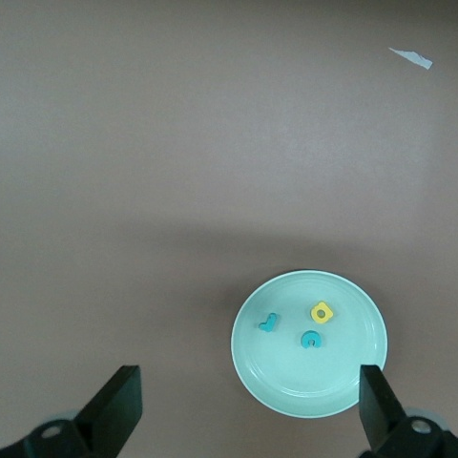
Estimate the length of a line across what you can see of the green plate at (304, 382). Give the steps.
True size: about 19.7 cm
Opposite edges: (262, 403), (352, 282)
Size in the image = sqrt((352 - 262)^2 + (403 - 282)^2) = 151 px
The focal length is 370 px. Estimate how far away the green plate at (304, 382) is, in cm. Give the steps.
Depth = focal length * true size / size in the image = 370 * 19.7 / 151 = 48.3 cm
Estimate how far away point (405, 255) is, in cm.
47.3
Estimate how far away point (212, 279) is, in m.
0.48
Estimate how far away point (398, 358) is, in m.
0.49
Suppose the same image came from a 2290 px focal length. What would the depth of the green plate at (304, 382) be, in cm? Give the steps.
Depth = focal length * true size / size in the image = 2290 * 19.7 / 151 = 298.8 cm
